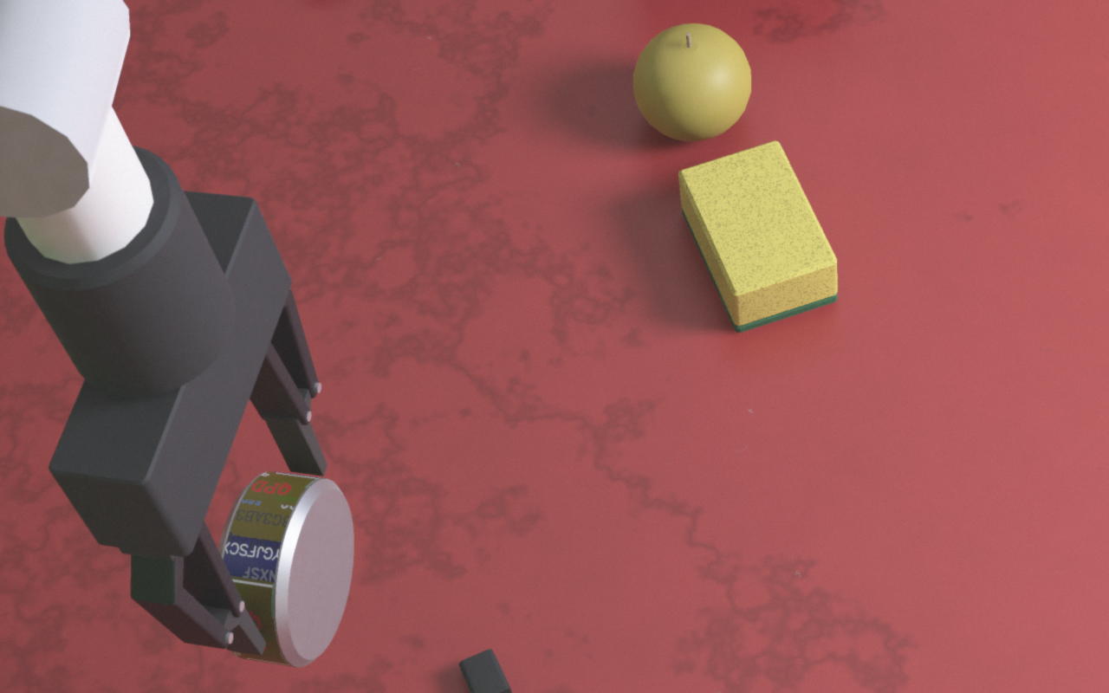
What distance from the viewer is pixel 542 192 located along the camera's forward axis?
135.0 cm

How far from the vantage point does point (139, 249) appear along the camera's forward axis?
830 mm

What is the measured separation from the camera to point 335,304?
1.320 meters

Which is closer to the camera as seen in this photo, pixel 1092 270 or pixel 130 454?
pixel 130 454

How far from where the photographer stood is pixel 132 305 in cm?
84.0

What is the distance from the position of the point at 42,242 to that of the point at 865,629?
51.4cm

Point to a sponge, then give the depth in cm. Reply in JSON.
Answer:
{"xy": [758, 236], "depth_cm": 126.9}

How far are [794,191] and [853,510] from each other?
0.607ft

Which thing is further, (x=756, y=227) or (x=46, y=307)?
(x=756, y=227)

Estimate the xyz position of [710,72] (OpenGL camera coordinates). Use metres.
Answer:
(0.087, 0.153, -1.312)

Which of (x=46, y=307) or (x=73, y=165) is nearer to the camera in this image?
(x=73, y=165)

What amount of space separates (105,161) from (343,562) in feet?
1.068

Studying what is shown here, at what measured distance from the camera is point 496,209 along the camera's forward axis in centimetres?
134.6

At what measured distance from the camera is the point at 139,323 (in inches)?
33.42

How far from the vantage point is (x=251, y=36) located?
4.727 feet

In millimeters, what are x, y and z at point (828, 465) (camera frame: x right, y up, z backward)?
(143, -62, -1229)

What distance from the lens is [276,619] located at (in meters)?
1.020

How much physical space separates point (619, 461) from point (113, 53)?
51.6cm
